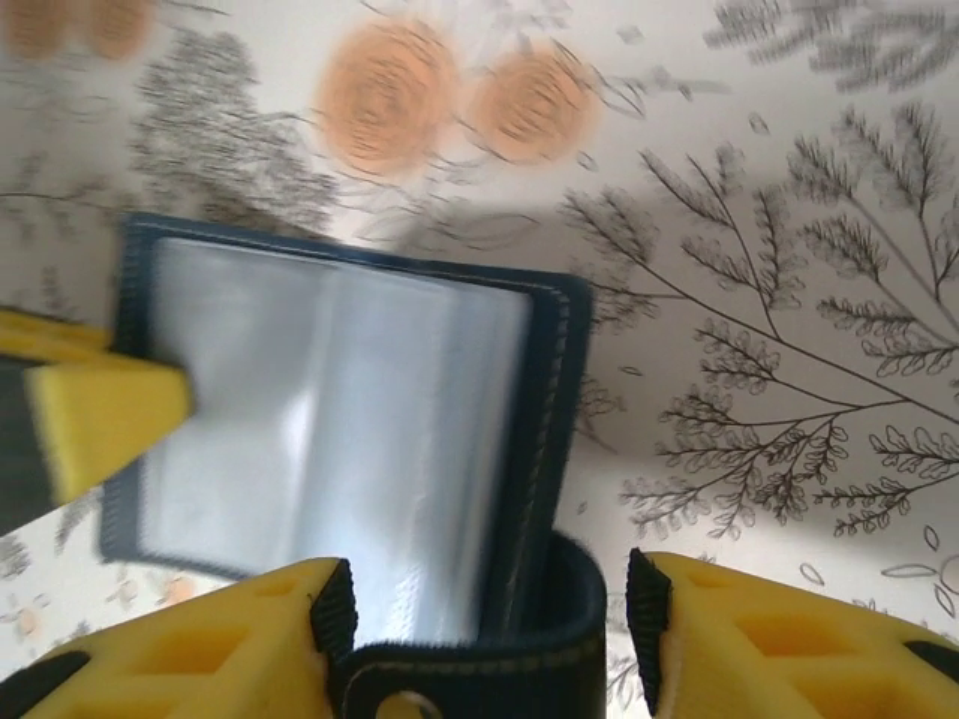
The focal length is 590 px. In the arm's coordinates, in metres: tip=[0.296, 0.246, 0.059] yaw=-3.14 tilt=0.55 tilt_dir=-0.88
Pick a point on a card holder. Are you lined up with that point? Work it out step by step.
Card holder: pixel (381, 423)
Going straight down, the gripper lands at: (556, 512)
Gap right in the picture ≈ -0.045 m
Gap up in the picture ≈ 0.019 m
Picture right, in the arm's axes = (cos(yaw), sin(yaw)) = (cos(-3.14), sin(-3.14)) = (-1.000, -0.002)
Picture up, in the arm's axes = (-sin(yaw), cos(yaw)) = (0.002, -1.000)
Move = gap right × picture right + gap up × picture up = -0.045 × (-1.000, -0.002) + 0.019 × (0.002, -1.000) = (0.045, -0.019) m
New position = tip + move = (0.296, 0.246) + (0.045, -0.019) = (0.341, 0.227) m
Distance to move = √(0.045² + (-0.019)²) = 0.049 m
Lined up (within 0.02 m)? 0.049 ≥ 0.02, so no
